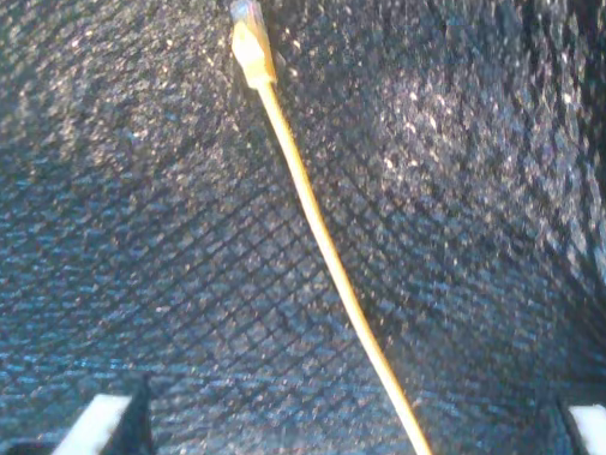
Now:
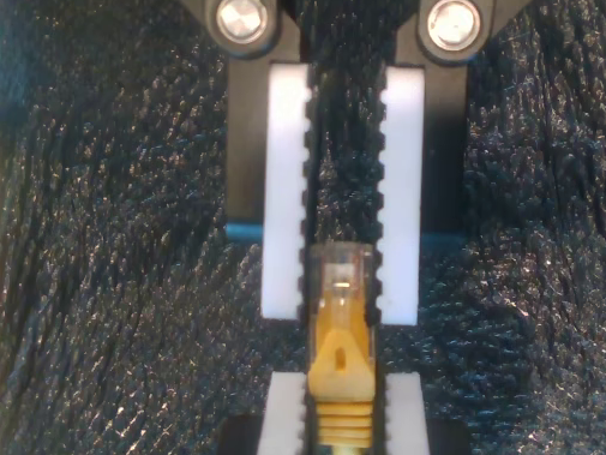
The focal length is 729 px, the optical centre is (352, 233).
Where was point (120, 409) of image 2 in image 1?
out of view
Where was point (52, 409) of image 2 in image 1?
out of view
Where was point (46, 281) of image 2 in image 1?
out of view
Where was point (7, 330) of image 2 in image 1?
out of view
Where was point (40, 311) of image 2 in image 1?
out of view
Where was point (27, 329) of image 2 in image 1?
out of view
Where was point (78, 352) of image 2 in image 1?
out of view
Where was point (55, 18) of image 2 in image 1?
out of view
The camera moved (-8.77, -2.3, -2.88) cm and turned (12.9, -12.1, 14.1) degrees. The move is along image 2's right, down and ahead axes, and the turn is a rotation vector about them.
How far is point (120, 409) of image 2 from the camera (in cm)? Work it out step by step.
In image 1: out of view, so can't triangulate
Depth ≈ 39.0 cm
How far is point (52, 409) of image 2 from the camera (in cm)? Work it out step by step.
In image 1: out of view, so can't triangulate
Depth ≈ 39.6 cm
